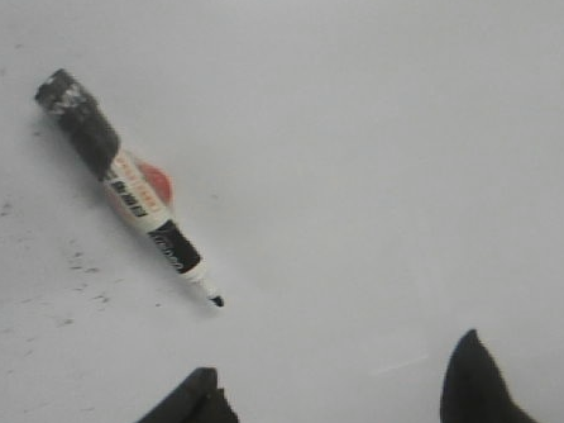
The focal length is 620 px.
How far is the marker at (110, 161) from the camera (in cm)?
28.3
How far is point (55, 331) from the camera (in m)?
0.340
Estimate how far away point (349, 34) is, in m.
0.318
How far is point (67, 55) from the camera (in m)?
0.290
